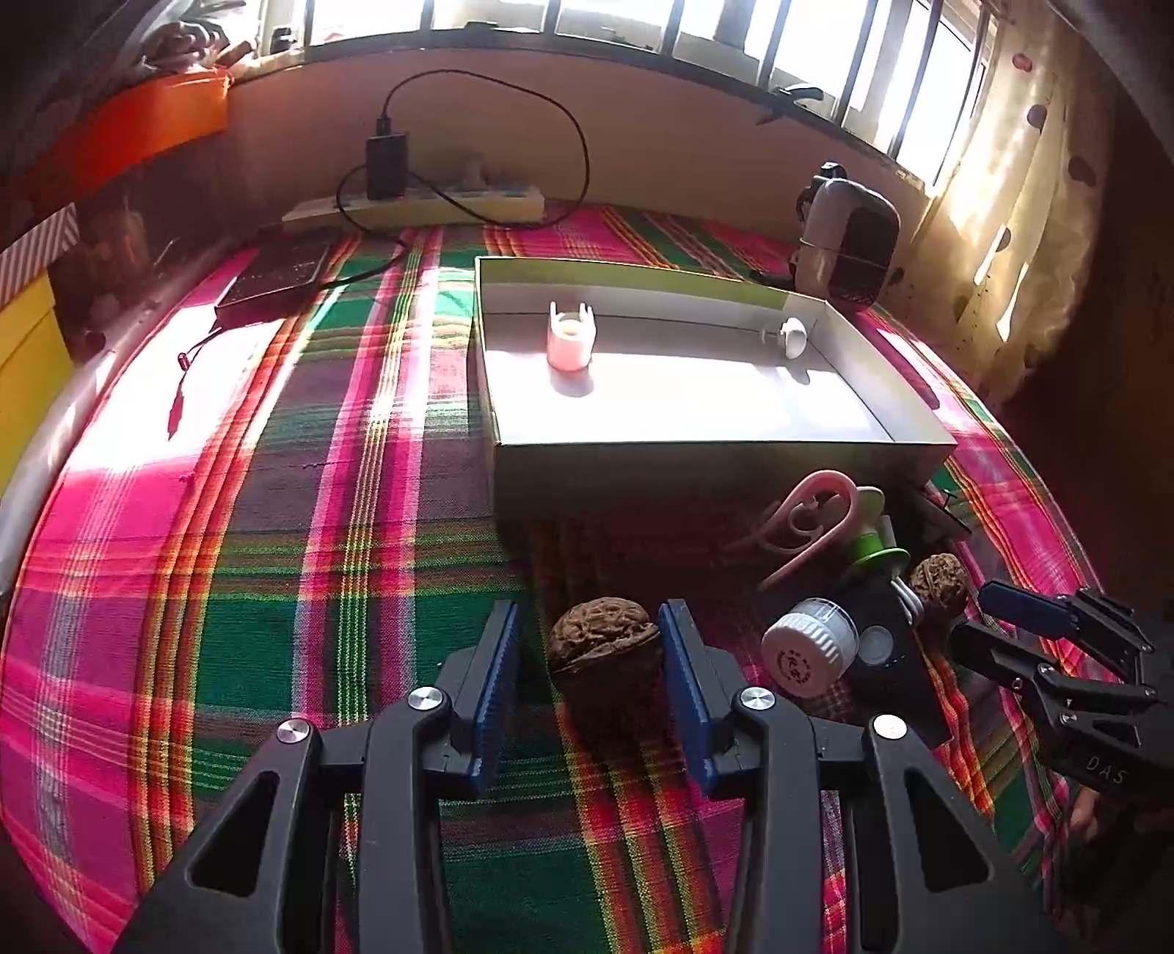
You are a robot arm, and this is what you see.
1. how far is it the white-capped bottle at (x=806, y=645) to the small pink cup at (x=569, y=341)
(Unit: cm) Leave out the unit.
15.8
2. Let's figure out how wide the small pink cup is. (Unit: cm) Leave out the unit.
2.2
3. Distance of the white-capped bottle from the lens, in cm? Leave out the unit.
11.3
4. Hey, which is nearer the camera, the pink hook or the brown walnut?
brown walnut
